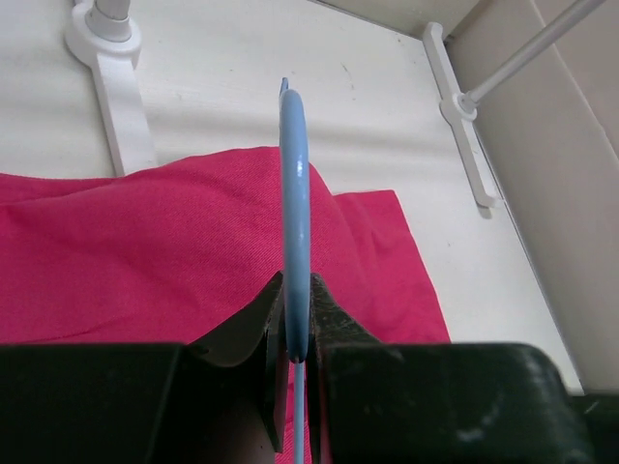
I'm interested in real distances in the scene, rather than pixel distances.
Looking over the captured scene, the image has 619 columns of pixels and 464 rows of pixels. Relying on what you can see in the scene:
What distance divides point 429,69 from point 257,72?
36.1 centimetres

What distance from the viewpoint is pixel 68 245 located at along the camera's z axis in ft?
0.813

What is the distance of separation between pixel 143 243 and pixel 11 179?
0.362ft

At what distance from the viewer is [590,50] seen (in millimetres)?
564

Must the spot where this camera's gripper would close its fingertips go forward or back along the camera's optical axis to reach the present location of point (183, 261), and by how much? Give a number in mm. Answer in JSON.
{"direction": "forward", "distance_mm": 103}

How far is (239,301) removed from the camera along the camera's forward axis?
258 millimetres

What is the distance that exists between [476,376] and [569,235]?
687 millimetres

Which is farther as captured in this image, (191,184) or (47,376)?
(191,184)

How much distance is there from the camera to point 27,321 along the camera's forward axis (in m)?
0.228

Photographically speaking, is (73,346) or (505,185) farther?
(505,185)

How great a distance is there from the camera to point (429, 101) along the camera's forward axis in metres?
0.613

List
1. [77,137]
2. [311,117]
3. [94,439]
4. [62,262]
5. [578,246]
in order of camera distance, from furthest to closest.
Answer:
1. [578,246]
2. [311,117]
3. [77,137]
4. [62,262]
5. [94,439]

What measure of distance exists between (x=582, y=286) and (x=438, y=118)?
346 mm

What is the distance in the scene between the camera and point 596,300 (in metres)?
0.566

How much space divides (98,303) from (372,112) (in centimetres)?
41.9

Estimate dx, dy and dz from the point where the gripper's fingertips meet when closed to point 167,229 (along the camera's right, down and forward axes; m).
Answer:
(-0.090, -0.021, 0.100)

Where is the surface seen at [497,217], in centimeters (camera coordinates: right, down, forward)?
(28.9, -3.0, 58.6)

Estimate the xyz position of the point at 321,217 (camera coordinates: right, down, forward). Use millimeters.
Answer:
(8, -16, 303)

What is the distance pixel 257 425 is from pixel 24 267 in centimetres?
25.1

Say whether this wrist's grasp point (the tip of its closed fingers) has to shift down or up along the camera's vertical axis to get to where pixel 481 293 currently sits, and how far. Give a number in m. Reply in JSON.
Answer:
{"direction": "down", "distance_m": 0.057}

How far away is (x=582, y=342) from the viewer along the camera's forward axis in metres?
0.582

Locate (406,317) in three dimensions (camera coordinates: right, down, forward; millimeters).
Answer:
(101, 86, 404)

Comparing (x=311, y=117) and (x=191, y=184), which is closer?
(x=191, y=184)

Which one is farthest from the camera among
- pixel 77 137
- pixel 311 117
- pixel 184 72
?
pixel 311 117

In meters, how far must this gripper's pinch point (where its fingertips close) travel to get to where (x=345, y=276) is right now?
0.155

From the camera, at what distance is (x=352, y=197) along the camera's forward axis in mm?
425

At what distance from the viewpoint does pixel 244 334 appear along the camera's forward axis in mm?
84
